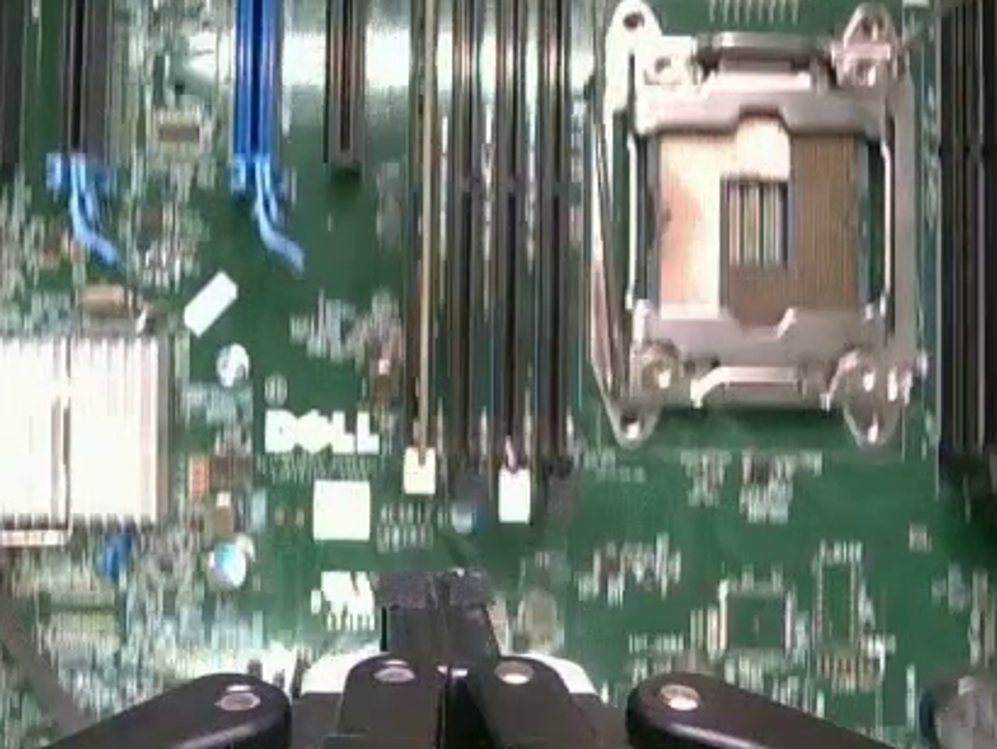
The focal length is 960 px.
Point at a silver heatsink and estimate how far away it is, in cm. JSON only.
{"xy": [66, 409], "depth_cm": 21.5}
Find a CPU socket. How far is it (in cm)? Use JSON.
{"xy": [755, 249], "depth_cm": 22.1}
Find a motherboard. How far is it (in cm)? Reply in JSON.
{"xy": [499, 176], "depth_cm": 22.2}
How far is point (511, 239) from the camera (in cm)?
22.1
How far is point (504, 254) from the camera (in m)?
0.221
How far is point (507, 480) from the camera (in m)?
0.206
